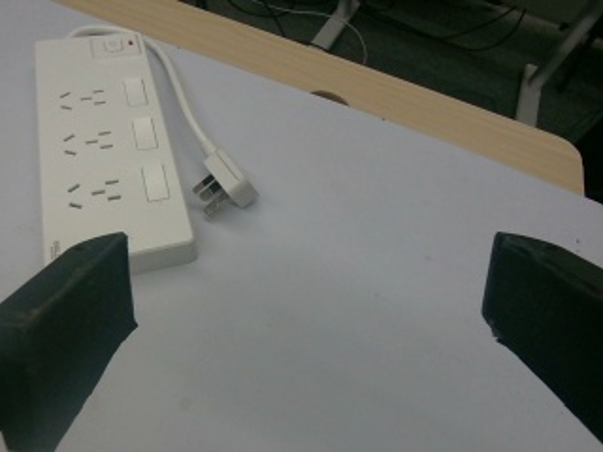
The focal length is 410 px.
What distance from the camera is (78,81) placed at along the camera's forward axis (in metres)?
0.297

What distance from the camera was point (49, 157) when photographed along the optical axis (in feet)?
0.845

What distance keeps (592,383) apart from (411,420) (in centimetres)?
18.4

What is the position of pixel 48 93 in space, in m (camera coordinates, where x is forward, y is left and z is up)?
(0.287, 0.187, 0.098)

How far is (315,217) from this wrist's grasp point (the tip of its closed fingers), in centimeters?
18.5

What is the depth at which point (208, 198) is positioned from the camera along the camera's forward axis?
0.288 meters

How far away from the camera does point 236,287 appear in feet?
0.846

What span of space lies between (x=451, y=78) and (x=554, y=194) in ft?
4.411

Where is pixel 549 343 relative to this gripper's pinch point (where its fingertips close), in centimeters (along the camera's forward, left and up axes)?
(-3.3, -4.6, -1.6)

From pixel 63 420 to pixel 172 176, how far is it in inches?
8.48

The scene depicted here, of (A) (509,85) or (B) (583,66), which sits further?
(B) (583,66)

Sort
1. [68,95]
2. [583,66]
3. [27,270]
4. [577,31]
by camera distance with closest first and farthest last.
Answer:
[27,270] < [68,95] < [577,31] < [583,66]

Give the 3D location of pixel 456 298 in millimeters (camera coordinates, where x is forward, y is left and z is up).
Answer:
(282, -103, -49)

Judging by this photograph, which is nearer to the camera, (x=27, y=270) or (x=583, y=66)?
(x=27, y=270)

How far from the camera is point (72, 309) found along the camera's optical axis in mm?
67

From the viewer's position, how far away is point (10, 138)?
289mm

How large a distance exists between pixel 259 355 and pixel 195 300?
2.02 inches

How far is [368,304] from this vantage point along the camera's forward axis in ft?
0.880

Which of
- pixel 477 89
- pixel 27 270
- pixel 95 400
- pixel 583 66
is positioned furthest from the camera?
pixel 583 66

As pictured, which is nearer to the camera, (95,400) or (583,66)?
(95,400)

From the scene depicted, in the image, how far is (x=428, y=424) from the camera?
236 mm

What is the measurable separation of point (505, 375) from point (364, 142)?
0.197 m

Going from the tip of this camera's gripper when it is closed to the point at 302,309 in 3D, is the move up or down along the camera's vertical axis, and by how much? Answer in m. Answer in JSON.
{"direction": "down", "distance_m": 0.046}

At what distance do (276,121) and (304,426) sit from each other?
232mm

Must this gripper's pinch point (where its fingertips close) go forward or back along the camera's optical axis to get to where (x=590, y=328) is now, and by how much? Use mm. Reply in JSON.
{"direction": "back", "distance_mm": 41}

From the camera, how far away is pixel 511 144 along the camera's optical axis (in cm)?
41.6

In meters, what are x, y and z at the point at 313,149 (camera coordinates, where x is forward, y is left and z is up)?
(0.333, -0.009, 0.062)
